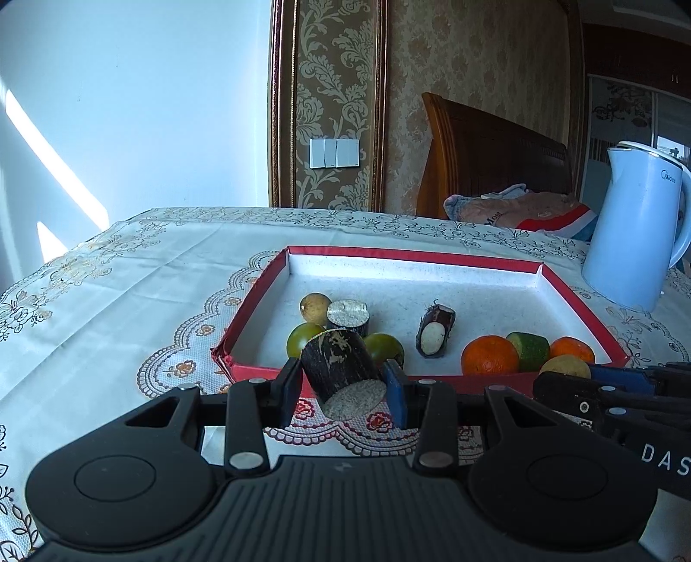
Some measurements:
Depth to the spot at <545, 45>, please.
Maybe 1459 millimeters.
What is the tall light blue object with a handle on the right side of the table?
It is a light blue pitcher or kettle.
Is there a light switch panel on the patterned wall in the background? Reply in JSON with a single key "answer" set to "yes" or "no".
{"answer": "yes"}
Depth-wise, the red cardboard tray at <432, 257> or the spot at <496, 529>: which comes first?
That's the spot at <496, 529>.
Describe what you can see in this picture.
A black gripper holds a dark-skinned chunk of produce in front of a shallow white box with red edges that contains fruits and vegetables, on a table with a patterned cloth, with a blue jug to the right and a wooden headboard behind.
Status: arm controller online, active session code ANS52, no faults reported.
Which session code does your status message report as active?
The active session code is ANS52.
